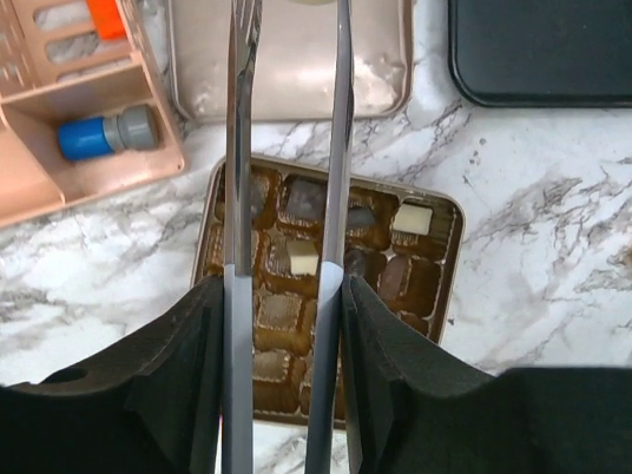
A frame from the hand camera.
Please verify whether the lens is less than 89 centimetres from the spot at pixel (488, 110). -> yes
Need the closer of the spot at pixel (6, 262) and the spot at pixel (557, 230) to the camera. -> the spot at pixel (6, 262)
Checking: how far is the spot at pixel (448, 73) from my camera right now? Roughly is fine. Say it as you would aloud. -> thirty-eight centimetres
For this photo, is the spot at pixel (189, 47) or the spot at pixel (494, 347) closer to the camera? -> the spot at pixel (189, 47)
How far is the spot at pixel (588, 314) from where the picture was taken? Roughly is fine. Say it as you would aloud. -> forty-three centimetres
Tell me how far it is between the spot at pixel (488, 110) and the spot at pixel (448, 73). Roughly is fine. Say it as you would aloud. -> five centimetres
